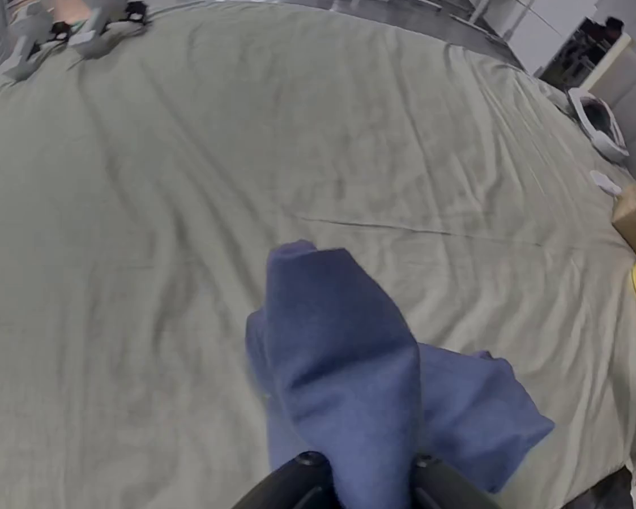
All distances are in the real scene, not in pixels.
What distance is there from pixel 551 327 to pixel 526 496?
8.89 inches

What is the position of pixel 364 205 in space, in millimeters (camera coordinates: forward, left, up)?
(385, -55, 60)

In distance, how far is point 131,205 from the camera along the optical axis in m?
0.333

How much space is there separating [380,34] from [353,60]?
0.234 metres

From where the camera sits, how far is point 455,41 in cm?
235.4

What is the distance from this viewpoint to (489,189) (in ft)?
1.492

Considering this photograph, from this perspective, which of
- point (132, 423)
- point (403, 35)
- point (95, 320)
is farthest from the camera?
point (403, 35)

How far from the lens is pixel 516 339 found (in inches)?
12.77

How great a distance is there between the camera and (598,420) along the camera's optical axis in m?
0.279

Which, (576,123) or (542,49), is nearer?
(576,123)

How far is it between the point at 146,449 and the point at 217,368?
9.8 cm

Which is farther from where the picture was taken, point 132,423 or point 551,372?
point 551,372

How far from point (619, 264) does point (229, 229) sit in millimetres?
705

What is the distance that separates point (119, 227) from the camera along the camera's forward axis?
1.043ft

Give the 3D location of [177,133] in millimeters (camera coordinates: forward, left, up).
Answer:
(402, 194, 168)

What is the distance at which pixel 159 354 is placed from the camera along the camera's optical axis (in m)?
0.260

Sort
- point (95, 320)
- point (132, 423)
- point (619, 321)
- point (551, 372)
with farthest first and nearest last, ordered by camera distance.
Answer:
point (619, 321)
point (551, 372)
point (95, 320)
point (132, 423)

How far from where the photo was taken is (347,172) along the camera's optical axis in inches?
16.10

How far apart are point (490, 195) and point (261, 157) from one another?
0.340 meters

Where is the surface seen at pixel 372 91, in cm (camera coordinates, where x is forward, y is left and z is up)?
(53.8, -8.8, 29.9)

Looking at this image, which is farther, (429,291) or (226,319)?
(429,291)

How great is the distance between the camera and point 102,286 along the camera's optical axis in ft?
0.926

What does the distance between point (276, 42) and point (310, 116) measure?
0.288 m
